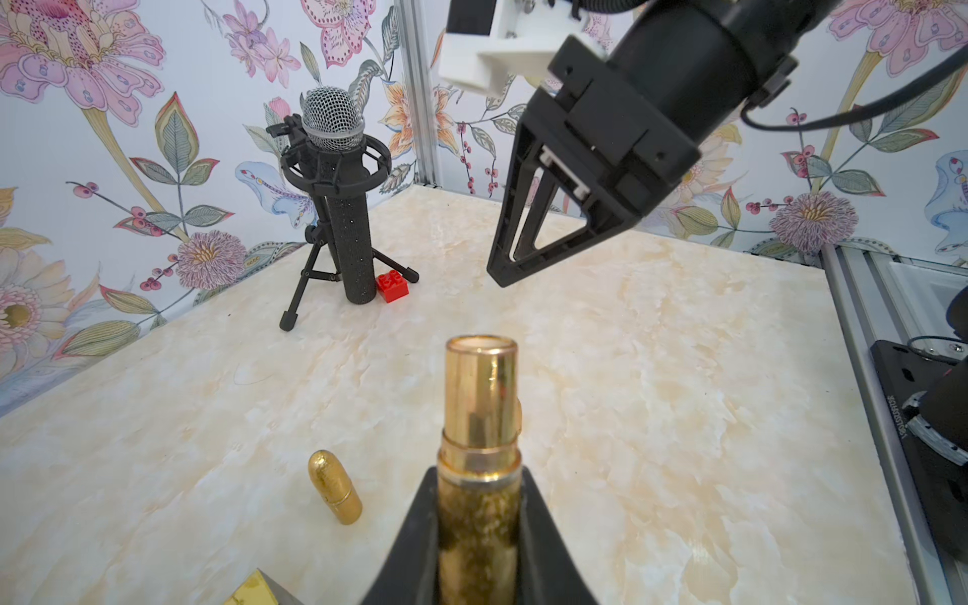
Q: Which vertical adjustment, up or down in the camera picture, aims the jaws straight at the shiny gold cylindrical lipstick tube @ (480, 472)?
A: The answer is up.
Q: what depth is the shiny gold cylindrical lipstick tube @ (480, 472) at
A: Looks like 7.2cm.
